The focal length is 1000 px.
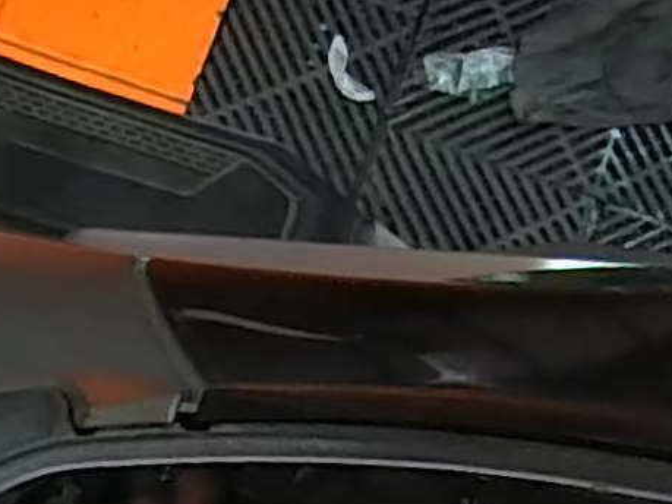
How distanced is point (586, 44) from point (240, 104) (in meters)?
0.329

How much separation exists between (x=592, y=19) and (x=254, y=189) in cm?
45.8

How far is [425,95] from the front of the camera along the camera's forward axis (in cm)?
94.7

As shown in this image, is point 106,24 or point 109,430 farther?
point 106,24

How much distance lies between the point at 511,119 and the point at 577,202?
99 mm

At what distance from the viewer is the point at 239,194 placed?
0.617 metres

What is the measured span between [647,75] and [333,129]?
29.5 centimetres

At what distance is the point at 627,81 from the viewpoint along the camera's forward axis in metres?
0.895

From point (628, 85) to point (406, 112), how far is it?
0.678 feet

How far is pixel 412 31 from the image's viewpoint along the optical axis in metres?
0.959

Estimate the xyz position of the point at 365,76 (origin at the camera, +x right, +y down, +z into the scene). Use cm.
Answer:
(3.1, -16.5, 95.8)

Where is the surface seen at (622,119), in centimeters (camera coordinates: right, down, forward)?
(27.2, -12.5, 92.4)

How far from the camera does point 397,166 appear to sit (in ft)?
3.058

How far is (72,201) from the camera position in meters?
0.625

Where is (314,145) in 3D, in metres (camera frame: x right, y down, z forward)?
(-0.017, -0.099, 0.954)

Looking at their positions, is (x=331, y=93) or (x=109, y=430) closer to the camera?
(x=109, y=430)

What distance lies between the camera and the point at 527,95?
923 millimetres

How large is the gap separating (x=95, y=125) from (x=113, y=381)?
42.8 cm

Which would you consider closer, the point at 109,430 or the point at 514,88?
the point at 109,430

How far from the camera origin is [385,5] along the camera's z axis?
970mm

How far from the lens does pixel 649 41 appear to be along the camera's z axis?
2.940 feet
